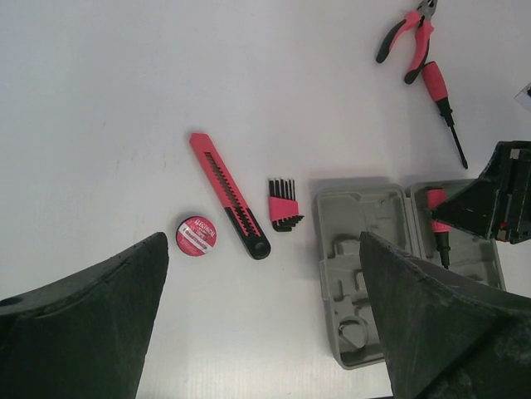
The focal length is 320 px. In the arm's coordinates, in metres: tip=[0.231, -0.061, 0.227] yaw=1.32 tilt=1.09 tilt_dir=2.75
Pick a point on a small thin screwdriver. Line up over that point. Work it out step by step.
Small thin screwdriver: pixel (432, 75)
Where the gripper would land: (216, 254)
Error right in the image ≈ 0.300 m
Error up in the image ≈ 0.251 m
Image right, in the arm's axes = (cos(yaw), sin(yaw)) = (cos(1.32), sin(1.32)) = (0.248, 0.969)
Image up, in the arm's axes = (-sin(yaw), cos(yaw)) = (-0.969, 0.248)
Move = error right × image right + error up × image up = 0.300 × (0.248, 0.969) + 0.251 × (-0.969, 0.248) = (-0.169, 0.353) m
Target = tip + move = (0.231, -0.061) + (-0.169, 0.353) = (0.062, 0.292) m
Distance to move = √((-0.169)² + 0.353²) = 0.391 m
Lined up before the move (within 0.02 m)? 0.391 ≥ 0.02, so no
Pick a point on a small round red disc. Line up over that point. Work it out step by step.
Small round red disc: pixel (196, 236)
Where the gripper would land: (216, 254)
Error right in the image ≈ -0.022 m
Error up in the image ≈ 0.019 m
Image right, in the arm's axes = (cos(yaw), sin(yaw)) = (cos(1.32), sin(1.32)) = (0.248, 0.969)
Image up, in the arm's axes = (-sin(yaw), cos(yaw)) = (-0.969, 0.248)
Move = error right × image right + error up × image up = -0.022 × (0.248, 0.969) + 0.019 × (-0.969, 0.248) = (-0.024, -0.017) m
Target = tip + move = (0.231, -0.061) + (-0.024, -0.017) = (0.207, -0.078) m
Distance to move = √((-0.024)² + (-0.017)²) = 0.029 m
Lined up before the move (within 0.02 m)? 0.029 ≥ 0.02, so no
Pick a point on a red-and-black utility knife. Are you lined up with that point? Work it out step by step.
Red-and-black utility knife: pixel (246, 224)
Where the gripper would land: (216, 254)
Error right in the image ≈ 0.030 m
Error up in the image ≈ 0.031 m
Image right, in the arm's axes = (cos(yaw), sin(yaw)) = (cos(1.32), sin(1.32)) = (0.248, 0.969)
Image up, in the arm's axes = (-sin(yaw), cos(yaw)) = (-0.969, 0.248)
Move = error right × image right + error up × image up = 0.030 × (0.248, 0.969) + 0.031 × (-0.969, 0.248) = (-0.023, 0.037) m
Target = tip + move = (0.231, -0.061) + (-0.023, 0.037) = (0.208, -0.024) m
Distance to move = √((-0.023)² + 0.037²) = 0.044 m
Lined up (within 0.02 m)? 0.044 ≥ 0.02, so no
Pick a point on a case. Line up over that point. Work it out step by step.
Case: pixel (380, 209)
Where the gripper would land: (216, 254)
Error right in the image ≈ 0.206 m
Error up in the image ≈ 0.056 m
Image right, in the arm's axes = (cos(yaw), sin(yaw)) = (cos(1.32), sin(1.32)) = (0.248, 0.969)
Image up, in the arm's axes = (-sin(yaw), cos(yaw)) = (-0.969, 0.248)
Move = error right × image right + error up × image up = 0.206 × (0.248, 0.969) + 0.056 × (-0.969, 0.248) = (-0.003, 0.214) m
Target = tip + move = (0.231, -0.061) + (-0.003, 0.214) = (0.228, 0.153) m
Distance to move = √((-0.003)² + 0.214²) = 0.214 m
Lined up before the move (within 0.02 m)? 0.214 ≥ 0.02, so no
